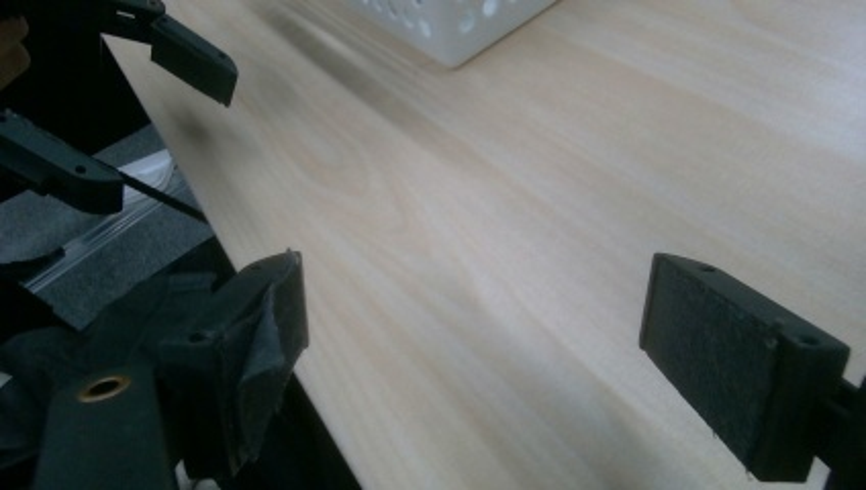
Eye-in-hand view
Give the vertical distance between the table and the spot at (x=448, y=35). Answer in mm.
21 mm.
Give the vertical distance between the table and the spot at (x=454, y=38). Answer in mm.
17 mm.
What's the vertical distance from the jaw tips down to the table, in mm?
44 mm.
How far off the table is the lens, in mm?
141 mm.
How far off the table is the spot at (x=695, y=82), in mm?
0 mm.
